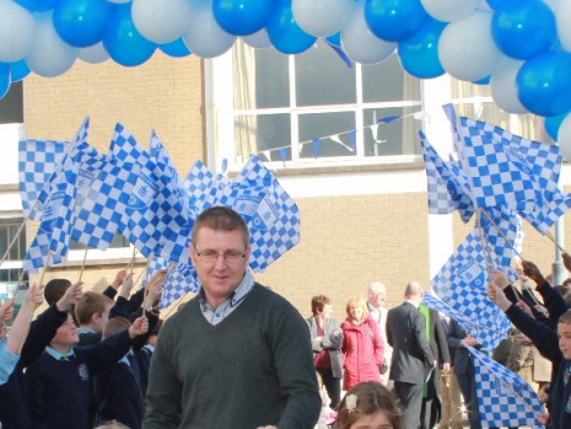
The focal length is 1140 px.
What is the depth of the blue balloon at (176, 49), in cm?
658.2
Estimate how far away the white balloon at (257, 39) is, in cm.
642.2
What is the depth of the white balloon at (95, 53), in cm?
662.1
